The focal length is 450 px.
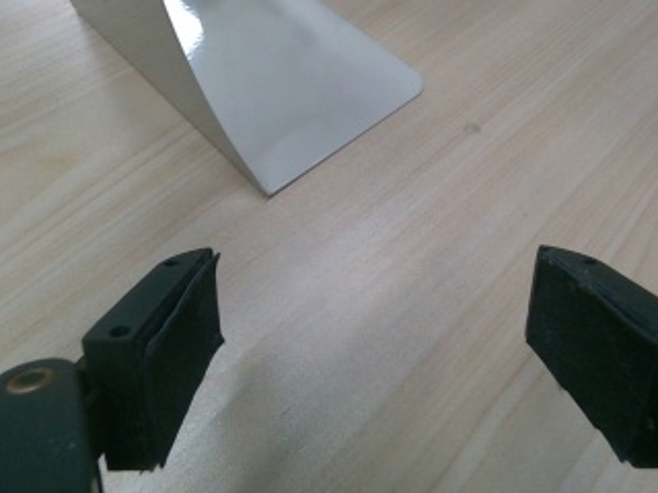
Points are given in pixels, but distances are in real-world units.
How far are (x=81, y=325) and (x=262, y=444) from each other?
0.208 ft

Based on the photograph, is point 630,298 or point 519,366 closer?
point 630,298

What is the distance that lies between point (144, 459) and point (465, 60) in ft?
0.611

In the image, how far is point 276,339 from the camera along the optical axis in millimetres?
130

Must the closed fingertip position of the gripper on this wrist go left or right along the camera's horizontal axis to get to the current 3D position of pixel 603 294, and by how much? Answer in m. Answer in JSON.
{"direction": "right", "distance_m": 0.035}

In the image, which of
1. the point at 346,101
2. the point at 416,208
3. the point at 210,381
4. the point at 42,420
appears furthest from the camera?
the point at 346,101

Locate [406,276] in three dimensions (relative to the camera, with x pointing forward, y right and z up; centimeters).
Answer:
(14.0, 2.4, -0.9)

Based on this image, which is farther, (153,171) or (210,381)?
(153,171)

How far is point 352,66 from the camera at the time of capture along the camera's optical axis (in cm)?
18.4

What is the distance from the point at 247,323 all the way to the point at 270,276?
16 mm

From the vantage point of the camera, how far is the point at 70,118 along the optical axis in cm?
16.8

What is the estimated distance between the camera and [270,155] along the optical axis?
0.161 meters

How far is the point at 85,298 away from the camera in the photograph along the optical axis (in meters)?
0.134

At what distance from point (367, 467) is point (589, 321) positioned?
6.8 centimetres

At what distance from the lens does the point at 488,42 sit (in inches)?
7.70

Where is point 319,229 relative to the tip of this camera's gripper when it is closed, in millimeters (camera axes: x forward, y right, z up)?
(34, -13, 13)

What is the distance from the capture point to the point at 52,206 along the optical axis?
149 millimetres

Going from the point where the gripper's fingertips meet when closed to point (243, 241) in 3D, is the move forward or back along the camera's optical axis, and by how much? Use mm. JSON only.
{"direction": "forward", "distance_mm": 31}

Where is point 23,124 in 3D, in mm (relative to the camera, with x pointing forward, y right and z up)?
(166, -114, 46)

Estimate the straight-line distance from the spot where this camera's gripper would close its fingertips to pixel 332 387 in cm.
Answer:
3.4

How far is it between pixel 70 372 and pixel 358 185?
11.1 centimetres

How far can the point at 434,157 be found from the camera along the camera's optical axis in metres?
0.164

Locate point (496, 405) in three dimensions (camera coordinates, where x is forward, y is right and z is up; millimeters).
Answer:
(122, 46, -44)

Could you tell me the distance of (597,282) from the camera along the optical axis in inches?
2.99

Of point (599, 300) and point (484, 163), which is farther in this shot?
point (484, 163)

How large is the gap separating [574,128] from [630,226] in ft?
0.149

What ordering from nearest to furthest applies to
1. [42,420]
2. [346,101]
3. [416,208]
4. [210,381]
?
[42,420], [210,381], [416,208], [346,101]
